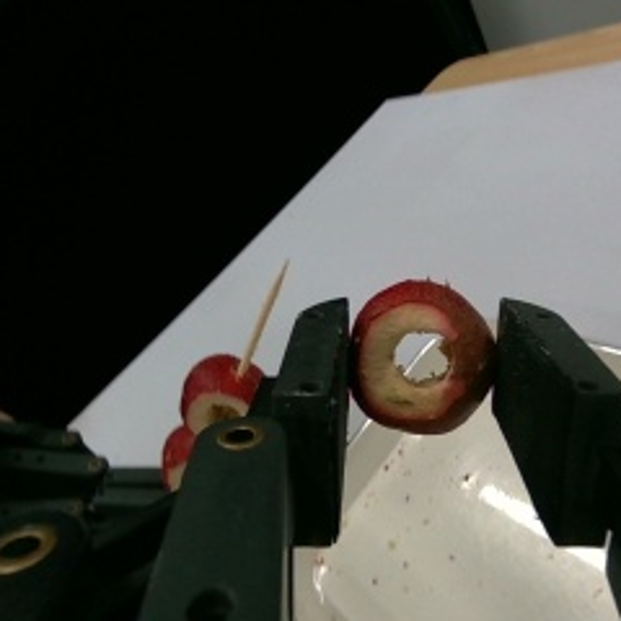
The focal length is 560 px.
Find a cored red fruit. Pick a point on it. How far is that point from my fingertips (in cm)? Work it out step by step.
Where the fingertips would meet: pixel (418, 342), depth: about 11.2 cm
Cored red fruit: pixel (423, 407), depth: about 8.6 cm
Forward = object depth - fingertip depth = 8.6 - 11.2 = -2.6 cm
Right of the fingertips: about -0.1 cm
Down from the fingertips: about 0.8 cm
Distance = sqrt(forward^2 + right^2 + down^2) = sqrt((-2.6)^2 + (-0.1)^2 + 0.8^2) = 2.7 cm
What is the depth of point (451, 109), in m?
0.513
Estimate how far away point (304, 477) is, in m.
0.073
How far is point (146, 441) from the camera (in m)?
0.413
